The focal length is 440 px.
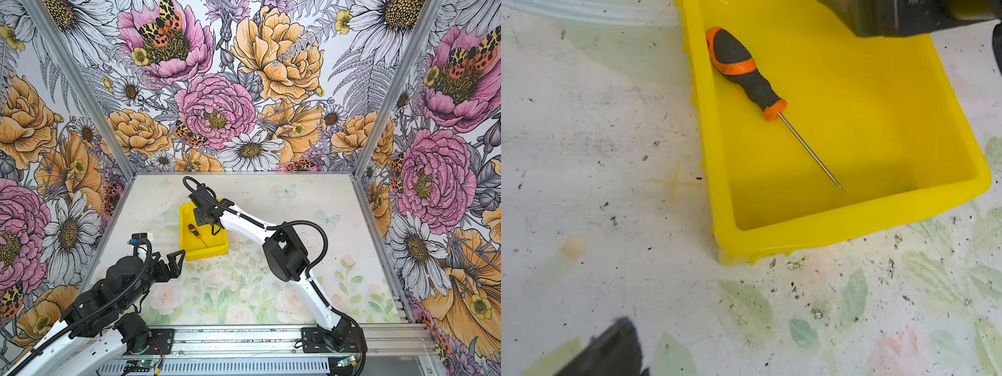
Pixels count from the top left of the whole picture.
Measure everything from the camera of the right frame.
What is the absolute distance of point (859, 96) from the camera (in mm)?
359

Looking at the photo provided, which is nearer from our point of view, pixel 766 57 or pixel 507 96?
pixel 507 96

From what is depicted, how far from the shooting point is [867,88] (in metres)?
0.364

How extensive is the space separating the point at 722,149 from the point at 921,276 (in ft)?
0.574

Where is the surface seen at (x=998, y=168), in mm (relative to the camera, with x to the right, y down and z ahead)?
(223, -14, 363)

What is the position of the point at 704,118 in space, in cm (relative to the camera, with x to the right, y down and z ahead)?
(-2.4, -3.7, 25.1)

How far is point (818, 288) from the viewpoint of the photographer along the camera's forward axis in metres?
0.304

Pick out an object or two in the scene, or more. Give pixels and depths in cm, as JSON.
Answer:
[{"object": "screwdriver", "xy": [745, 74], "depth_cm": 33.7}, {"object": "bin", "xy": [857, 223], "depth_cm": 24.3}]

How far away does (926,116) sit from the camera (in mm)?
310

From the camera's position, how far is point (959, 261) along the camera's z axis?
1.069ft

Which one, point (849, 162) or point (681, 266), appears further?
point (849, 162)

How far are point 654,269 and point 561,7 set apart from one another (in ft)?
0.643

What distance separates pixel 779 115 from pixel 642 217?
113 millimetres

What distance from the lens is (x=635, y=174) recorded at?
1.030 feet

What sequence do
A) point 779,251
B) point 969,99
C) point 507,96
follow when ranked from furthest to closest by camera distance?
point 969,99, point 507,96, point 779,251

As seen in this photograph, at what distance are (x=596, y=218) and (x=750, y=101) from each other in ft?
0.405

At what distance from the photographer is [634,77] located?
33.8cm

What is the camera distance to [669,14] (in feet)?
1.190
